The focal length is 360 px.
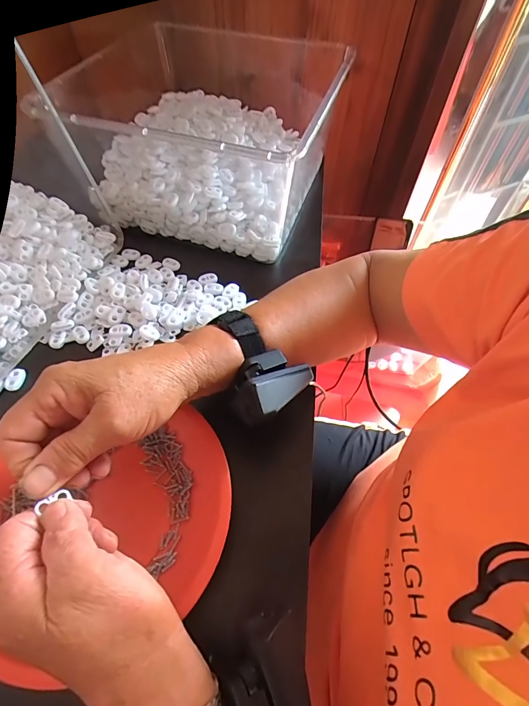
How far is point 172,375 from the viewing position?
0.776ft

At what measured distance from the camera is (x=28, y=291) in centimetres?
37.5

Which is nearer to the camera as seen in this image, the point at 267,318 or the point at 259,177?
the point at 267,318

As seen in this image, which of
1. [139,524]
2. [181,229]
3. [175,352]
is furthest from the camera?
[181,229]

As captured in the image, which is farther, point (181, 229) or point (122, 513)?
point (181, 229)

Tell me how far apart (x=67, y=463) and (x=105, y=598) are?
76 millimetres

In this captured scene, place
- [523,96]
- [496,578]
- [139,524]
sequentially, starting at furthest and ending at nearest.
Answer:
[523,96] > [139,524] > [496,578]

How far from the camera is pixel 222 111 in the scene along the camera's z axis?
49.1 cm

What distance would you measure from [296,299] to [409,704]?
0.260m

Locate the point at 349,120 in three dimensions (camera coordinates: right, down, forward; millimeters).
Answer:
(171, -470, 724)

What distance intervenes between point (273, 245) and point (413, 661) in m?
0.375

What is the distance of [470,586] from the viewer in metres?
0.174

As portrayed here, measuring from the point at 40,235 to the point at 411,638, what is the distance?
1.555 ft

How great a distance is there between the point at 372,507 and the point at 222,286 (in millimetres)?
270

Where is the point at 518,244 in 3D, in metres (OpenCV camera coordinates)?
(0.148, -0.063, 0.209)

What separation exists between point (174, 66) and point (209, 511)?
62.0cm

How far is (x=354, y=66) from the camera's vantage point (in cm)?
55.5

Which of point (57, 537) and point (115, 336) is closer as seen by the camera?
point (57, 537)

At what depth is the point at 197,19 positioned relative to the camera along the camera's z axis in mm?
509

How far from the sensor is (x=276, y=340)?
0.940 ft

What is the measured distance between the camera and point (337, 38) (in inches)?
23.61

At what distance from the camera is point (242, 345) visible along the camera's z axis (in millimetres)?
270

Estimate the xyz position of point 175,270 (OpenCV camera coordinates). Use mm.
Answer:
(-107, -99, 430)
